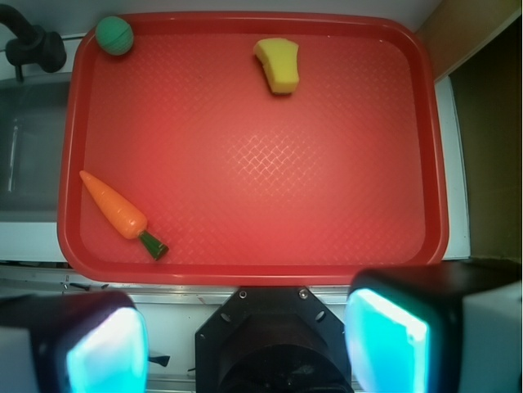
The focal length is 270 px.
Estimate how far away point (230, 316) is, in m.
0.253
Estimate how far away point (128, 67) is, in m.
0.296
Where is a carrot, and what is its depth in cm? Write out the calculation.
Pixel: (116, 211)
Edge pixels: (111, 224), (131, 204)
Size in pixels = √((131 − 111)² + (224 − 204)²) = 28 px
True size ≈ 2.8 cm
Distance from the camera = focal length × true size / size in pixels = 270 × 2.8 / 28 = 27.0 cm
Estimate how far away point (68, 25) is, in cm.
29.4
